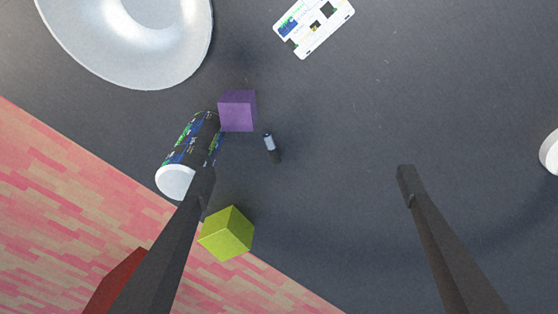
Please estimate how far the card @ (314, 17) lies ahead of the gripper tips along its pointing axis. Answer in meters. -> Around 0.299 meters forward.
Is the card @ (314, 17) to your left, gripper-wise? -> no
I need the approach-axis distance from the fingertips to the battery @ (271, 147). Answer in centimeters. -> Roughly 28.5 centimeters ahead of the tips.
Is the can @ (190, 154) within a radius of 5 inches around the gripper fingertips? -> no
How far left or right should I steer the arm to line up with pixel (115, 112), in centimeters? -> Approximately 26.9 centimeters to the left.
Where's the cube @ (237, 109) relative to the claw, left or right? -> left
